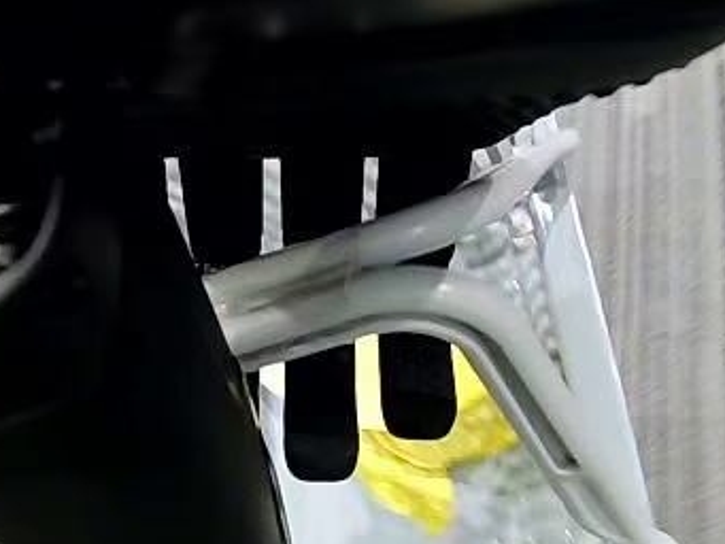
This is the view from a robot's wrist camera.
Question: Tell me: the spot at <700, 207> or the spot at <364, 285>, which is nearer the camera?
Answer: spot at <364, 285>

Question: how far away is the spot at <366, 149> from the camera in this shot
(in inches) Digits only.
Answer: 3.4

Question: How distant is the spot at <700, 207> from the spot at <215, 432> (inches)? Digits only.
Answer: 31.4

